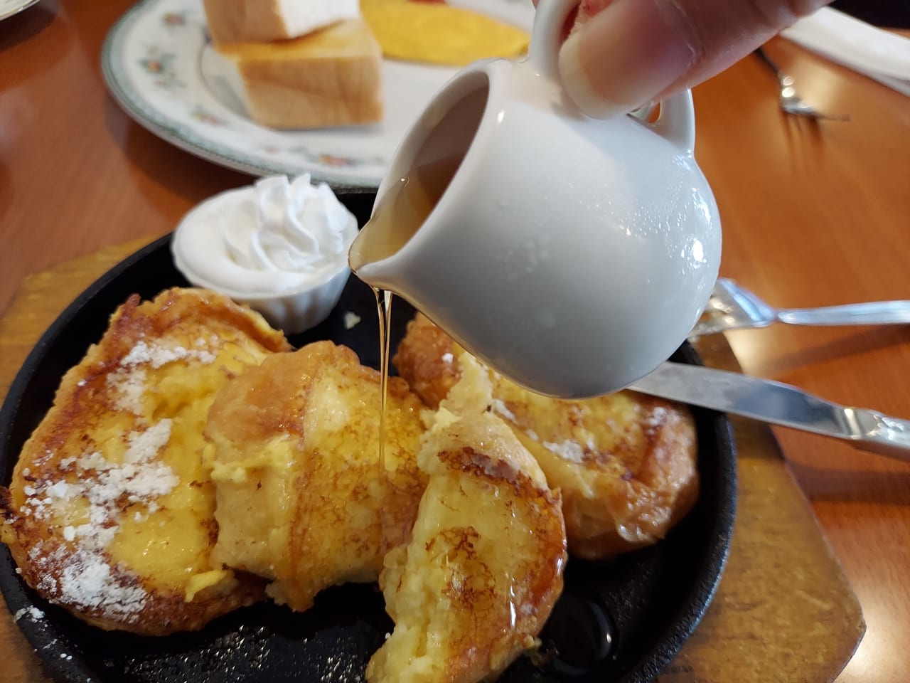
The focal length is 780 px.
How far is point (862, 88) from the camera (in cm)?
40.1
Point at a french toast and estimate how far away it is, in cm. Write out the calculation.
Location: (581, 448)
Endpoints: (402, 341), (688, 508)
Size in pixels = sqrt((688 - 402)^2 + (508 - 341)^2) = 331 px
Physical size: about 8.9 cm
Distance from the camera = focal length * physical size / size in pixels = 780 * 8.9 / 331 = 21.0 cm
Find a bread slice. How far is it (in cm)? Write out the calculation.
Location: (305, 77)
Endpoints: (207, 75), (381, 77)
Size in pixels = sqrt((381 - 207)^2 + (77 - 75)^2) = 174 px
Physical size: about 7.3 cm
Distance from the camera = focal length * physical size / size in pixels = 780 * 7.3 / 174 = 32.7 cm
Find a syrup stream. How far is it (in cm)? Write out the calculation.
Location: (383, 371)
Endpoints: (383, 290), (383, 484)
Size in pixels = 484 - 290 = 194 px
Physical size: about 4.6 cm
Distance from the camera = focal length * physical size / size in pixels = 780 * 4.6 / 194 = 18.5 cm
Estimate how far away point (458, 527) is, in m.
0.180
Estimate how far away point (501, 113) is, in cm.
12.5
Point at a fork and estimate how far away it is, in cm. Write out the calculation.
Location: (790, 94)
Endpoints: (756, 48), (832, 120)
Size in pixels = sqrt((832 - 756)^2 + (120 - 48)^2) = 105 px
Physical size: about 5.2 cm
Distance from the camera = focal length * physical size / size in pixels = 780 * 5.2 / 105 = 38.6 cm
